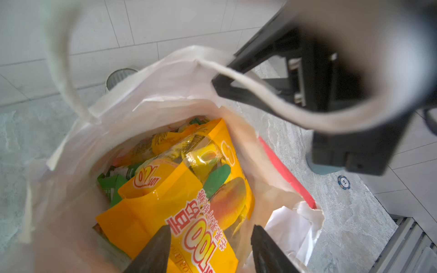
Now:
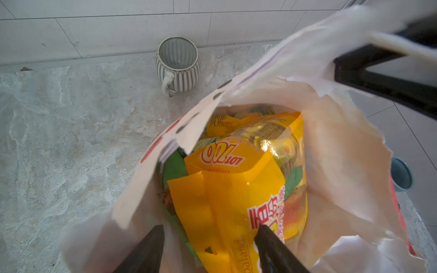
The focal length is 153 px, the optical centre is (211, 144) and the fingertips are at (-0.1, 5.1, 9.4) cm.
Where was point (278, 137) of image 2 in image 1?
[197, 148]
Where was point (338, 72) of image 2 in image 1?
[217, 90]
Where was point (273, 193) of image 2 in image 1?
[189, 199]
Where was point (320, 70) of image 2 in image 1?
[208, 89]
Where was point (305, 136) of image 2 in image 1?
[232, 136]
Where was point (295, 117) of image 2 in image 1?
[215, 125]
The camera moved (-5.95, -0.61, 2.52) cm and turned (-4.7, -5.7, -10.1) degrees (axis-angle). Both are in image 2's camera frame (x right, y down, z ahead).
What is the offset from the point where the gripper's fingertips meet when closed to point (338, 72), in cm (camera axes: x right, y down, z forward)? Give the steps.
Same point in image 1: (217, 90)
Lens distortion: small
Corrected for the turn = (217, 90) rotated by (4.7, 5.7, 10.1) degrees = (244, 78)
Disparity in x = 244 - 338 = -94 px
Pixels from centre = 244 - 211 = 33 px
Depth = (focal length × move right - pixels from centre × move ahead) / disparity = (153 × (-5.95) - 33 × 2.52) / (-94) = (-910.35 - 83.16) / (-94) = -993.51 / (-94) = 10.6 cm
Right of the camera ≈ 8.9 cm
Down from the camera ≈ -4.7 cm
From the fingertips = (right, down, depth) - fingertips = (8.9, -4.7, 10.6) - (-0.1, 5.1, 9.4) = (9.0, -9.8, 1.2) cm
Would the fingertips close on that exact spot? no
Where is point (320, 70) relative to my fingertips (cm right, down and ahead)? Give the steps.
Same point in image 1: (208, 89)
Lens distortion: small
Corrected for the turn = (208, 89) rotated by (4.7, 5.7, 10.1) degrees = (235, 76)
Disparity in x = 235 - 320 = -85 px
Pixels from centre = 235 - 211 = 24 px
Depth = (focal length × move right - pixels from centre × move ahead) / disparity = (153 × (-5.95) - 24 × 2.52) / (-85) = (-910.35 - 60.48) / (-85) = -970.83 / (-85) = 11.4 cm
Right of the camera ≈ 8.2 cm
Down from the camera ≈ -5.2 cm
From the fingertips = (right, down, depth) - fingertips = (8.2, -5.2, 11.4) - (-0.1, 5.1, 9.4) = (8.3, -10.3, 2.0) cm
Would the fingertips close on that exact spot? no
